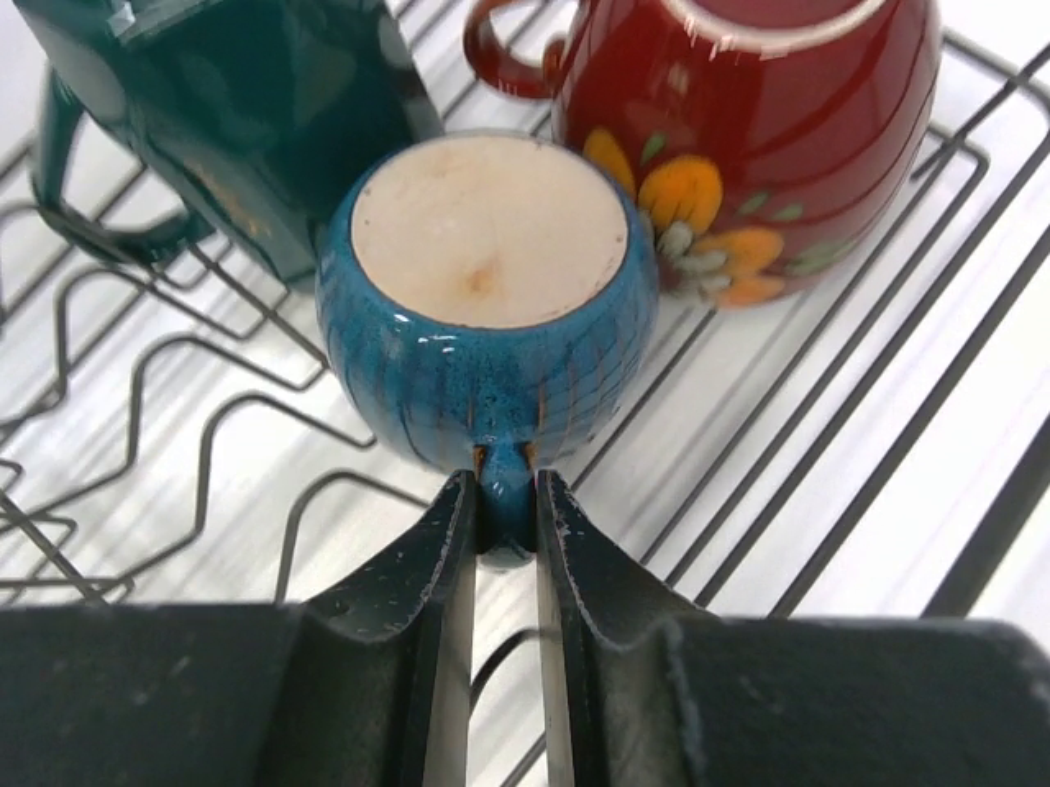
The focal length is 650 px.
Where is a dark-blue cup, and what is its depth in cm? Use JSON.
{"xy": [486, 271], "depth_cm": 14.1}
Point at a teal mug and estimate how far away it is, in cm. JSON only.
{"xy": [260, 105], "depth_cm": 13.6}
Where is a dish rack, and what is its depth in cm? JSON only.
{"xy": [808, 458], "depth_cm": 21.7}
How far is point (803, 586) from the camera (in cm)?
20.8
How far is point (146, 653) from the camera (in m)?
0.033
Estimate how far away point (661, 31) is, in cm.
14.1
